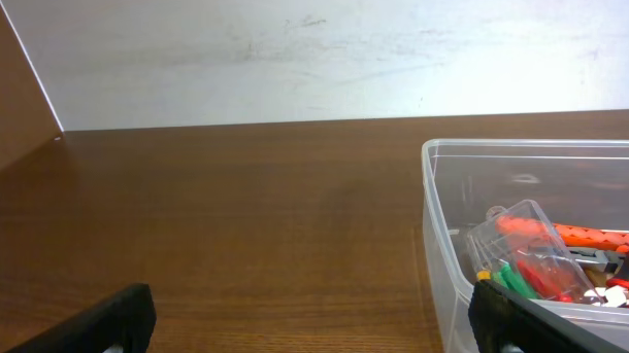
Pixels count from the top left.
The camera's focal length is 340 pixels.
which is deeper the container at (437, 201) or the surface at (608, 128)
The surface at (608, 128).
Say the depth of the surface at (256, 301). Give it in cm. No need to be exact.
30cm.
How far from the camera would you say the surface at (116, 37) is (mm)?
571mm.
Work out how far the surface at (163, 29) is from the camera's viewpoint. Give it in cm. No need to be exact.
56cm.
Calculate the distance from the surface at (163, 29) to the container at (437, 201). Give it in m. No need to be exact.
0.53m.
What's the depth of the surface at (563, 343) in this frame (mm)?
61mm.
